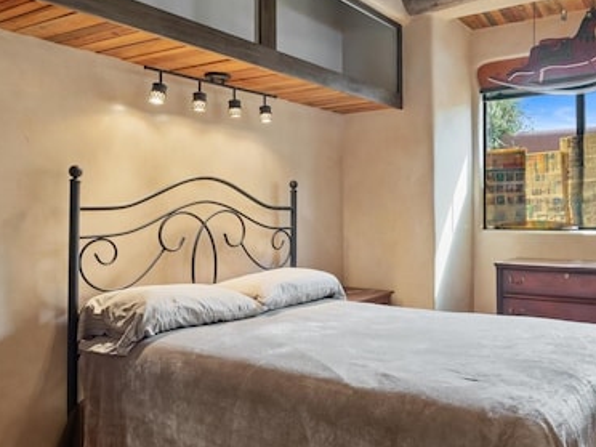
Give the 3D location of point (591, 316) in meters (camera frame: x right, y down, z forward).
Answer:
(1.83, 0.58, 3.13)

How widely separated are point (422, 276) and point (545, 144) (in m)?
1.38

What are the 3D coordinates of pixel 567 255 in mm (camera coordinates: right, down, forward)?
(1940, 230, 3633)

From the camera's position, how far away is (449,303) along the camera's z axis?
376 centimetres

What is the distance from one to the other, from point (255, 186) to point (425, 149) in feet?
3.88

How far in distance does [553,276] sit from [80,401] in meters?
2.71

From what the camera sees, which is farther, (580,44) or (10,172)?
(580,44)

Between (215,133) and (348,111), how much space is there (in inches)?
45.6

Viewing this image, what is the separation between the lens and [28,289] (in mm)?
2361

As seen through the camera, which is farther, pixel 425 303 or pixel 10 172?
pixel 425 303

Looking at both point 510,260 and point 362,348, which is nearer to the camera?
point 362,348

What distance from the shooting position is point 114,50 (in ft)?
8.24

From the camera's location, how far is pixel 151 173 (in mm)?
2799

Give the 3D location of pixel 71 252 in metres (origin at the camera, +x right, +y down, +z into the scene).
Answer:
(-0.93, 0.12, 2.42)

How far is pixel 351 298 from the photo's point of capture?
345 centimetres

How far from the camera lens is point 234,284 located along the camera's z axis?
9.13ft

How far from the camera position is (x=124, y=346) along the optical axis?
7.10ft

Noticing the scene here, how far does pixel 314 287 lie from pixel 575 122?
2309 millimetres

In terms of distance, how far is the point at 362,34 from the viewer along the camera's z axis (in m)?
3.77

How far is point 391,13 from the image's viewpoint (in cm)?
355

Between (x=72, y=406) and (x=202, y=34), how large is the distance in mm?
1678
